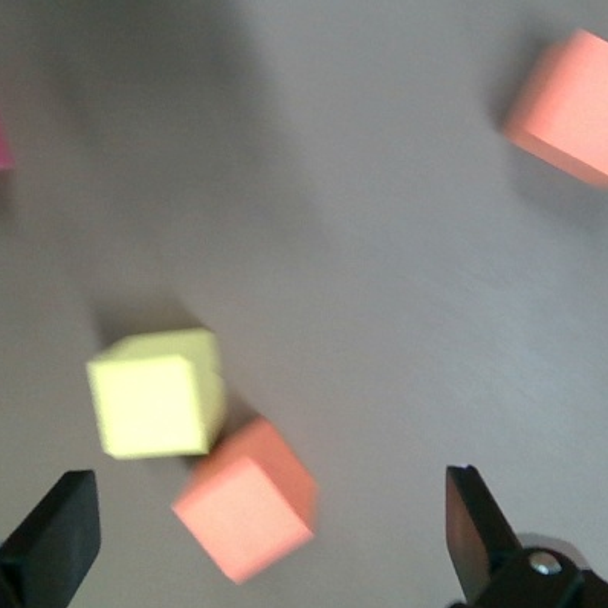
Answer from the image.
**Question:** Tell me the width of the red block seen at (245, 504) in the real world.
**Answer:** 3.1 inches

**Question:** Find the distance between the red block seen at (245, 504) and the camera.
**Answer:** 14.1 inches

